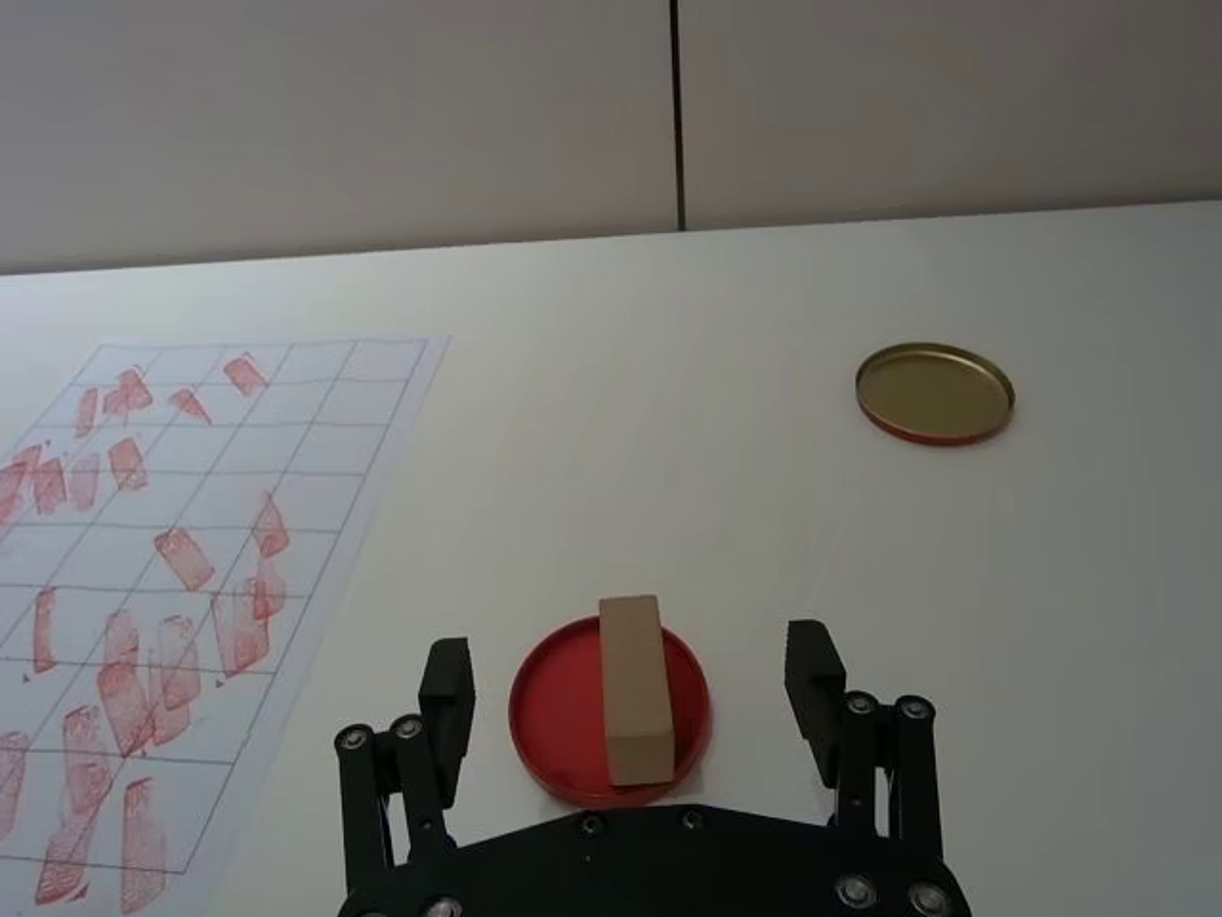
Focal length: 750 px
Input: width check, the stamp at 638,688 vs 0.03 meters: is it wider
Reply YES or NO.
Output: NO.
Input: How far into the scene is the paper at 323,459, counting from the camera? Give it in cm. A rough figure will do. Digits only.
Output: 35
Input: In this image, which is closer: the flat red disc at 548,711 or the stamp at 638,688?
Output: stamp
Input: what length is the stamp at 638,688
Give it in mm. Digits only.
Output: 54
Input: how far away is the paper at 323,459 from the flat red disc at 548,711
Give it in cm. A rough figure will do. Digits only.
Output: 17
